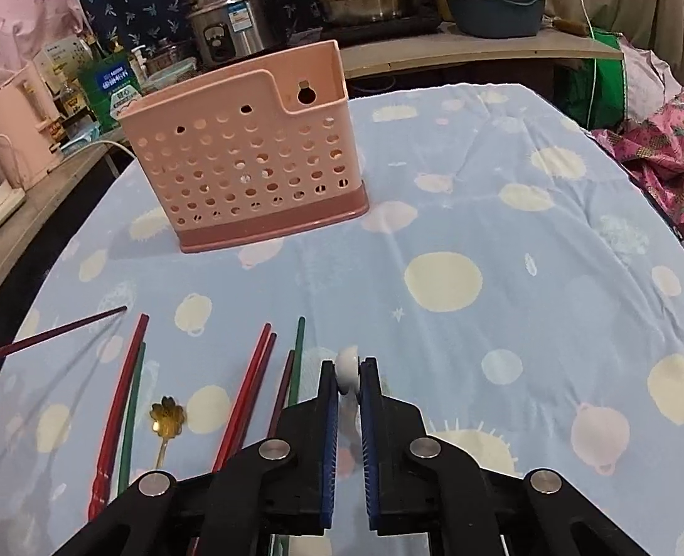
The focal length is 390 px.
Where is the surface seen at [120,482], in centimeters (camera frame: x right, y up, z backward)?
(-14.5, -13.2, -19.7)

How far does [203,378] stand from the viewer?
25.0 centimetres

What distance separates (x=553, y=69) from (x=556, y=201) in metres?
0.679

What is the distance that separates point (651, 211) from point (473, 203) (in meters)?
0.174

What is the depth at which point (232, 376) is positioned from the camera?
247mm

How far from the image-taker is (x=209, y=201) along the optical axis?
1.051 feet

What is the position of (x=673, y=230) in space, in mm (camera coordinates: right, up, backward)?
(292, 42, -248)

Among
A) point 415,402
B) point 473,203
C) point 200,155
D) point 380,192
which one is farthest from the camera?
point 380,192

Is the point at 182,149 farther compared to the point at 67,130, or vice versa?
the point at 67,130

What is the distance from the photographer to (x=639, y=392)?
0.170 meters

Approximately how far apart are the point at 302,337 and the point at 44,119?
80.9 cm

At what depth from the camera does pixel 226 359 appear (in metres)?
0.258

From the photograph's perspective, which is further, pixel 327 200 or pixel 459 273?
pixel 327 200

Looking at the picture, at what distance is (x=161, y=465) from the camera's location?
0.208m

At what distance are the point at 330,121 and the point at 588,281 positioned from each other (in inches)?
8.81

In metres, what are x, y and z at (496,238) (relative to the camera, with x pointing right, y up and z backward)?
(0.117, 0.030, -0.280)

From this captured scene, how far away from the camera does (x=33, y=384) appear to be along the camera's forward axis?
0.910ft

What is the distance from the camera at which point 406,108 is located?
19.34 inches

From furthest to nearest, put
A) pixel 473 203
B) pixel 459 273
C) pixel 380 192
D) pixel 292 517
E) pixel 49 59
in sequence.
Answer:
1. pixel 49 59
2. pixel 380 192
3. pixel 473 203
4. pixel 459 273
5. pixel 292 517

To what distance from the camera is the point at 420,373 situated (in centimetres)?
22.0

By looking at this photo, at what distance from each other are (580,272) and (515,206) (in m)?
0.086

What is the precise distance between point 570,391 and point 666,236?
7.29 inches

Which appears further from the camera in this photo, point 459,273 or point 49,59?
point 49,59
